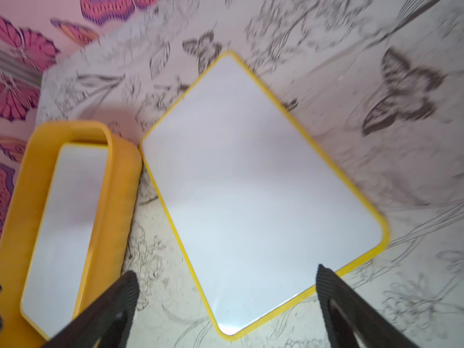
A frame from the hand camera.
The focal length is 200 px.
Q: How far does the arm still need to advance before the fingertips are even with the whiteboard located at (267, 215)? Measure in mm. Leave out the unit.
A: 122
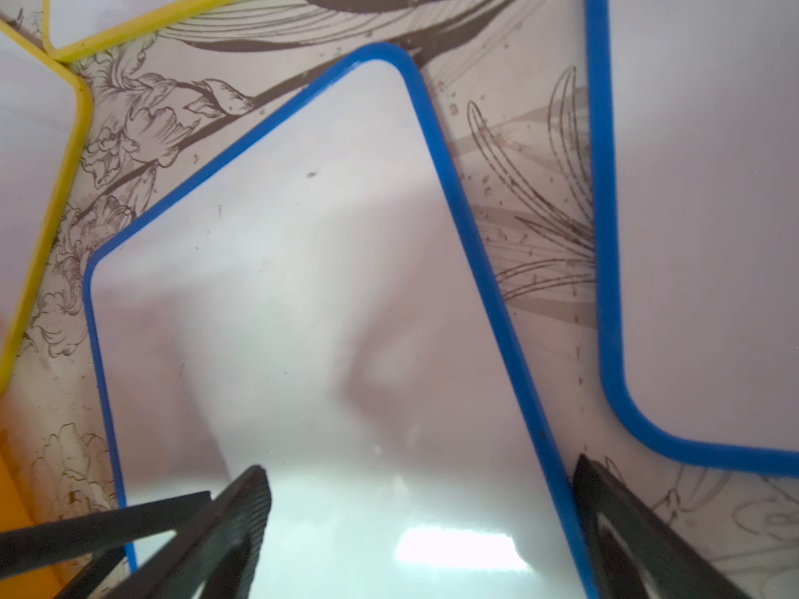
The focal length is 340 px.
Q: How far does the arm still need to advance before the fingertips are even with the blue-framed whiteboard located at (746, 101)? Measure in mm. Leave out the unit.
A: 36
